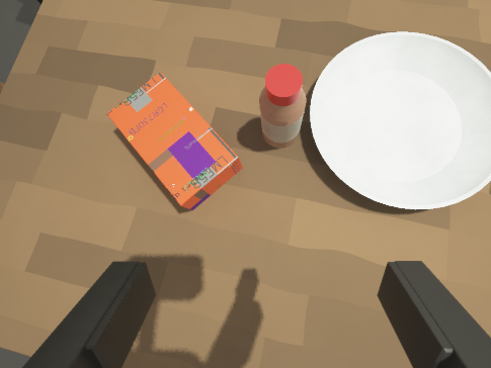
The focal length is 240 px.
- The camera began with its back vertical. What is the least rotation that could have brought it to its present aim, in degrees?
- 75°
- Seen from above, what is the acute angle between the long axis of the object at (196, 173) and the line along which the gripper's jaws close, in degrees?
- 49°
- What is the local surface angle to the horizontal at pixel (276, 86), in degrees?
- 0°
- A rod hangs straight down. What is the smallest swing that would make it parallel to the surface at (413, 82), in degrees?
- 90°
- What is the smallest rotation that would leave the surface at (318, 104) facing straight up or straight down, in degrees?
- 37°
